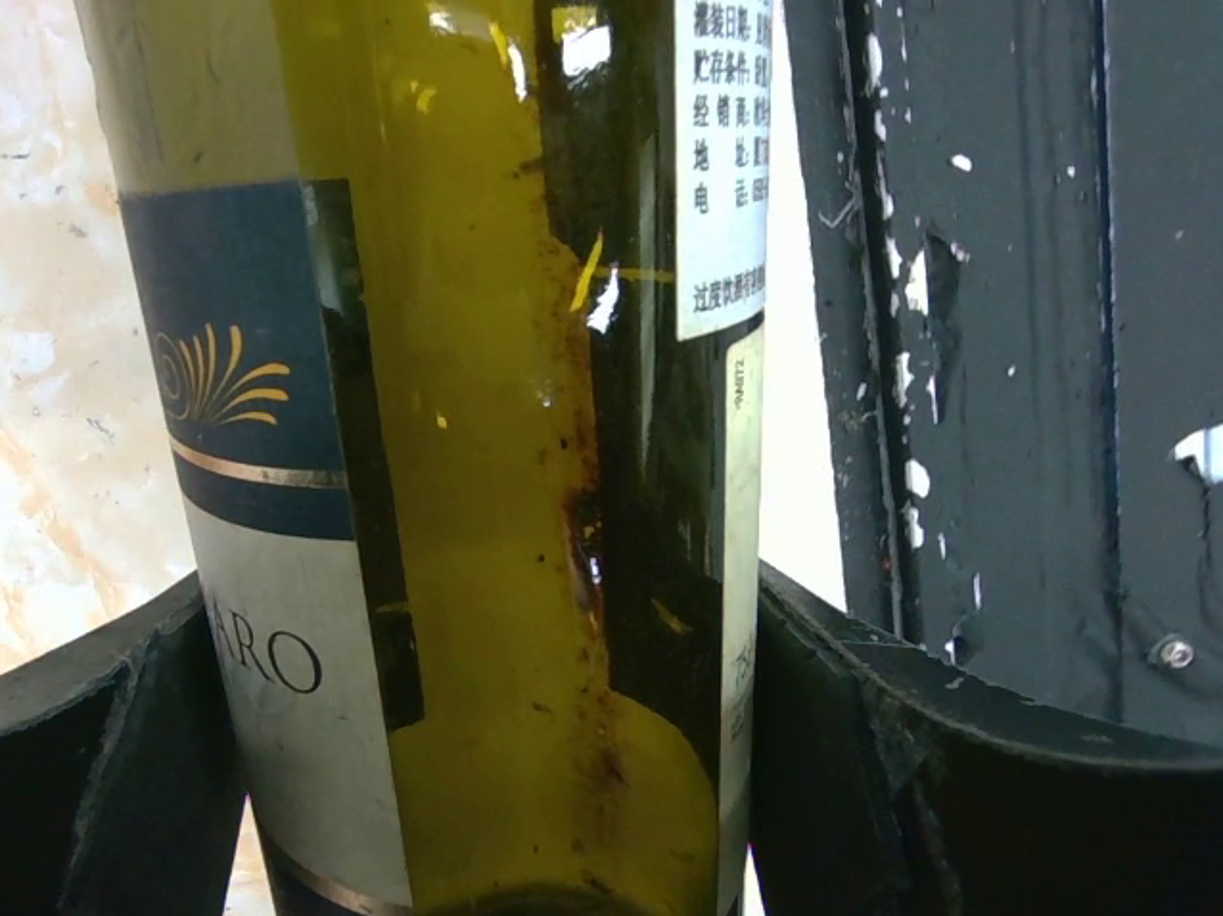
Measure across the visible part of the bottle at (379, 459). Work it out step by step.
Physical size ≈ 6.1 cm
Edges: (175, 459), (760, 459)
Size in pixels = 760 − 175 = 585 px
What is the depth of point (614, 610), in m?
0.082
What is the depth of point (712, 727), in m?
0.090
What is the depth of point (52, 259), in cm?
25.8
